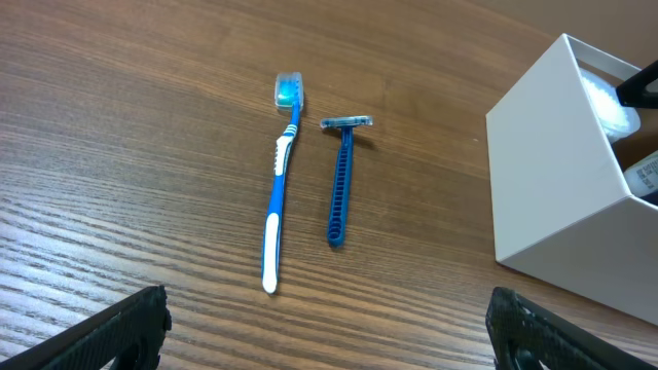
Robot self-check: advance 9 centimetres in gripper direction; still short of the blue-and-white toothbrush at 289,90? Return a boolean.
true

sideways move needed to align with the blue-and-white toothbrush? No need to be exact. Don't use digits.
three centimetres left

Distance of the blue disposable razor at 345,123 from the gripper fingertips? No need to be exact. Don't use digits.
twenty centimetres

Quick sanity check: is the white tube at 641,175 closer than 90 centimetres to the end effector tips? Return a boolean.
true

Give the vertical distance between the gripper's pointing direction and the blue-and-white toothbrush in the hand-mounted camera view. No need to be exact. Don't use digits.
two centimetres up

